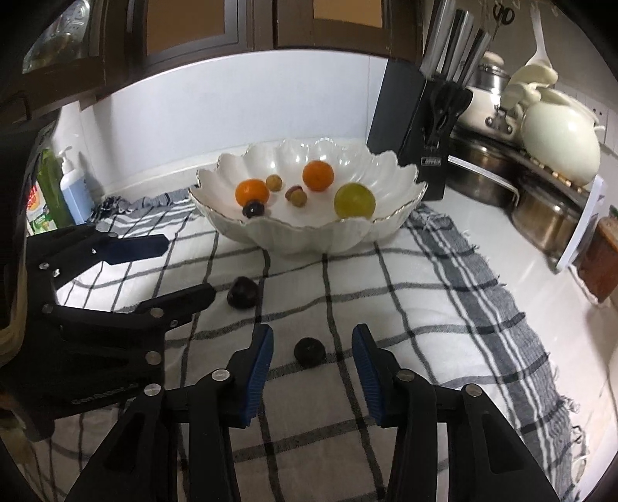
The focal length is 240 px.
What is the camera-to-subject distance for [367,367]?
0.09 meters

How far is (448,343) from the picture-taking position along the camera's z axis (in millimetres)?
166

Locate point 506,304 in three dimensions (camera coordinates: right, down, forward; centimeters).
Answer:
(19.9, 4.0, 18.3)

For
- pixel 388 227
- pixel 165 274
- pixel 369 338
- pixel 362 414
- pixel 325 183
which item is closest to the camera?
pixel 369 338

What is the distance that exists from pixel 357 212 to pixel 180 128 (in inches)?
14.34

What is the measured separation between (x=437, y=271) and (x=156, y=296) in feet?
0.97

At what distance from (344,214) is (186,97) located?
0.36m

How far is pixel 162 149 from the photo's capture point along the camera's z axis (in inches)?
13.80

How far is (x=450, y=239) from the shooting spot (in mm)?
270

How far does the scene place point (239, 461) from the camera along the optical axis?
10.5 centimetres

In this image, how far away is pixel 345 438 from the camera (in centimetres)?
11.9

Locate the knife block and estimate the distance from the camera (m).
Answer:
(410, 128), 0.277 m

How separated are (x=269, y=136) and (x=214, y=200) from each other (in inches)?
8.27

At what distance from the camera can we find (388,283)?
0.715 ft

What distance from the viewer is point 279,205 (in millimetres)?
319

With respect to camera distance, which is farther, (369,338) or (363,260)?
(363,260)

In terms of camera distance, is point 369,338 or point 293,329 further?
point 293,329

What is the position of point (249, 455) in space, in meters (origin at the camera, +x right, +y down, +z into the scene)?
(-0.039, 0.118, 0.110)
